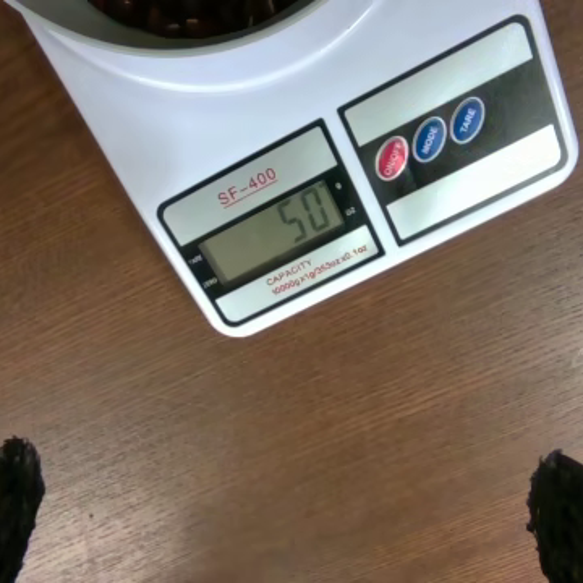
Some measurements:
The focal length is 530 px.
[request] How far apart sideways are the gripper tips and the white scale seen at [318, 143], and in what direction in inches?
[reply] Right: 0.3 inches.
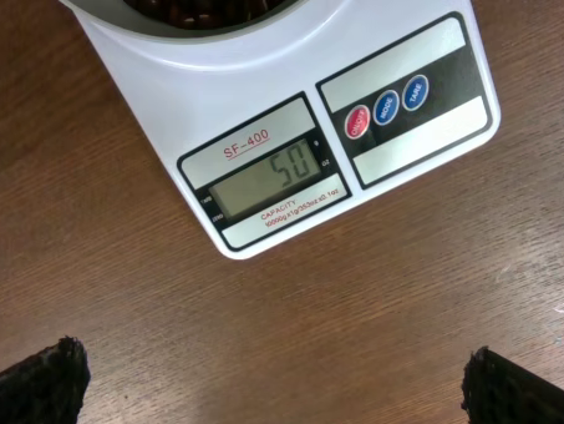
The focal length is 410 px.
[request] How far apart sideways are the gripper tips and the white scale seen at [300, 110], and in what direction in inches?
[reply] Right: 0.3 inches.
